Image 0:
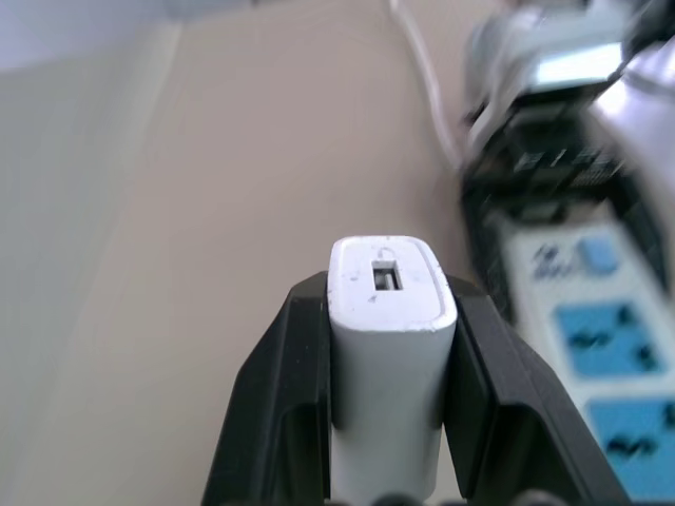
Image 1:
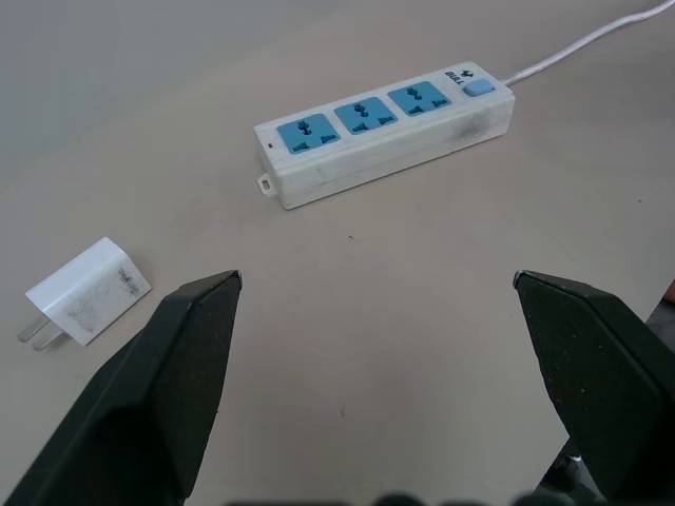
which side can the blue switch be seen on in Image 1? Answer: right
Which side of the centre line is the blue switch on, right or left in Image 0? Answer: right
